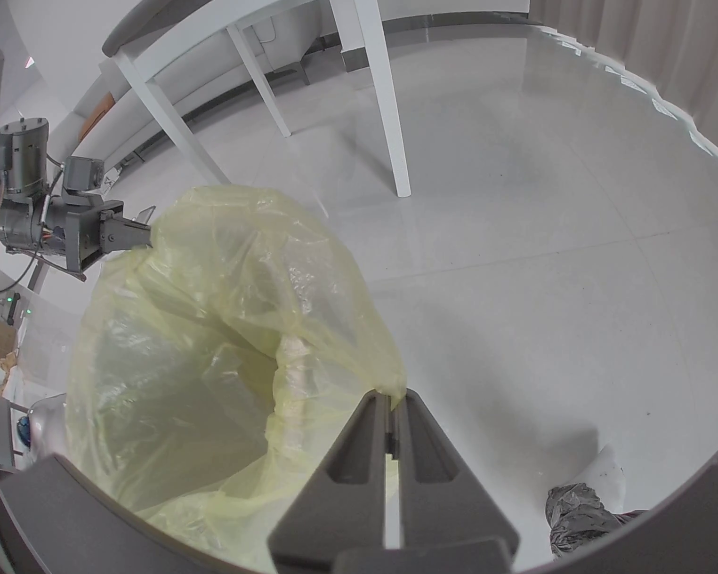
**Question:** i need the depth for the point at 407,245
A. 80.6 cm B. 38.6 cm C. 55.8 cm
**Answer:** B.

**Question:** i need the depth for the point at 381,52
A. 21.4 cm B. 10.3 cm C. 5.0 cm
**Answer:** A.

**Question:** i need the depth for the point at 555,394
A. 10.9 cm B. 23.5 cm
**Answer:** B.

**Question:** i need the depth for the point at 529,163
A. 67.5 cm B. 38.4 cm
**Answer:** B.

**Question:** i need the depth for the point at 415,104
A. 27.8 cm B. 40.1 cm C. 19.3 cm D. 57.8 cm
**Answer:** D.

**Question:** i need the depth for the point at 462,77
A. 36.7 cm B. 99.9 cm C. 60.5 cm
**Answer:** C.

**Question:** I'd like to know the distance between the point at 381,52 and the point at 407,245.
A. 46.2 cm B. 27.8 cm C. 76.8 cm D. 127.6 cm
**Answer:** B.

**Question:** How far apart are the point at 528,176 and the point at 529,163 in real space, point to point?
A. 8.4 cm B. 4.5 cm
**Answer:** B.

